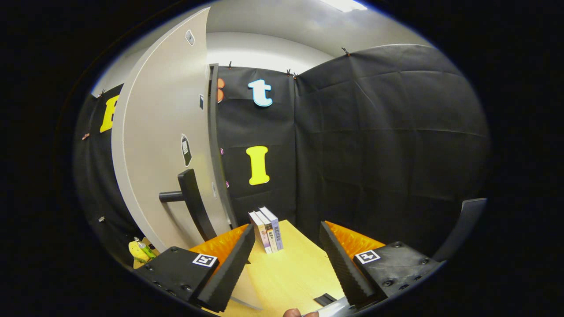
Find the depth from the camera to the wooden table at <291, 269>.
49.0 centimeters.
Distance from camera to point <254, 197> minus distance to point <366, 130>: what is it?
41.1 centimeters.
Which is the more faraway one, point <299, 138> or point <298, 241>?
Point <299, 138>.
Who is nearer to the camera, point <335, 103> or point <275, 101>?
Point <335, 103>.
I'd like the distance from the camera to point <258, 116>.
100.5 centimeters.
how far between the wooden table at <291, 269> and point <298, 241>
23.6 centimeters.
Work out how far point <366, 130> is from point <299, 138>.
58.1 centimeters.
